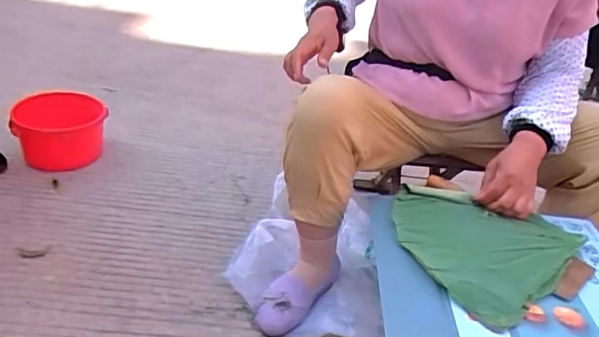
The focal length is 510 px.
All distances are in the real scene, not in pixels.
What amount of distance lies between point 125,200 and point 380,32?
72.6 centimetres

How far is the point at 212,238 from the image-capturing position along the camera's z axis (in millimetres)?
1195

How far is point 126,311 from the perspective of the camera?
0.99m

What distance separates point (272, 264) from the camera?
44.20 inches

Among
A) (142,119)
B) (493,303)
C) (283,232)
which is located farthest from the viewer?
(142,119)

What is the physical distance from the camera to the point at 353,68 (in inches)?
45.13

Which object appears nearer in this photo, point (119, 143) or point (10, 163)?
point (10, 163)

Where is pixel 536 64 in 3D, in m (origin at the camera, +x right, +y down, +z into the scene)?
(0.474, -0.208, 1.015)

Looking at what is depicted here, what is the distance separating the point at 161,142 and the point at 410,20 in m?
0.82

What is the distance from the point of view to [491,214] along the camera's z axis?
91.5 cm

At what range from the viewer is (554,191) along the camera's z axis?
3.424 feet

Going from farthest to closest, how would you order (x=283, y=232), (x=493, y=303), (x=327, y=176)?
1. (x=283, y=232)
2. (x=327, y=176)
3. (x=493, y=303)

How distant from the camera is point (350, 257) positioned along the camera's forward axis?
1156 mm

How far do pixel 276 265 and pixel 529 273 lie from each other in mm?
539

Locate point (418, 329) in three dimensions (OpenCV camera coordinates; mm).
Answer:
(161, 217, 699)

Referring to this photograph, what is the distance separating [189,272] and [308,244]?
10.44 inches

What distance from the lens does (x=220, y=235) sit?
47.33 inches

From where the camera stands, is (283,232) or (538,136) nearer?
(538,136)

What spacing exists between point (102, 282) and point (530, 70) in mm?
959

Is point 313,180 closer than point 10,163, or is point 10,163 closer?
point 313,180

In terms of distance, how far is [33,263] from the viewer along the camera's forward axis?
105.0 cm

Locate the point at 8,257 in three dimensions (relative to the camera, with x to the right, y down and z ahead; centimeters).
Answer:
(-59.1, 17.9, 106.2)
